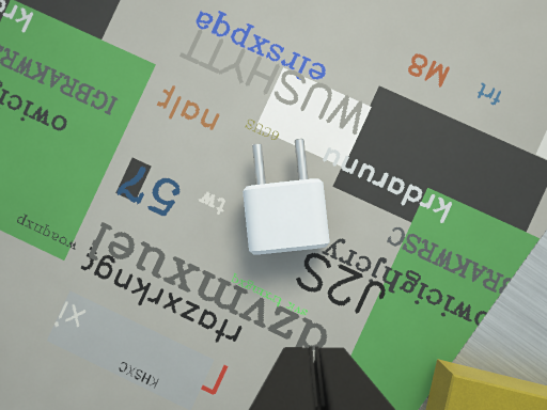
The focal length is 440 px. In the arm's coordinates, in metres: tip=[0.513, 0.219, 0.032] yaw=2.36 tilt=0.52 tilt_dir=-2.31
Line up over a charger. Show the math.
Charger: at (285, 209)
Where the gripper would land: (302, 298)
Gap right in the picture: about -0.008 m
Gap up in the picture: about 0.040 m
Picture right, in the arm's axes = (cos(yaw), sin(yaw)) = (cos(2.36), sin(2.36)) = (-0.710, 0.704)
Picture up, in the arm's axes = (-sin(yaw), cos(yaw)) = (-0.704, -0.710)
Move = gap right * picture right + gap up * picture up = -0.008 * (-0.710, 0.704) + 0.040 * (-0.704, -0.710) = (-0.022, -0.034) m
Target = tip + move = (0.513, 0.219) + (-0.022, -0.034) = (0.491, 0.185) m
Length of the move = sqrt((-0.022)^2 + (-0.034)^2) = 0.040 m
Lined up before moving (within 0.02 m)? 0.040 >= 0.02, so no
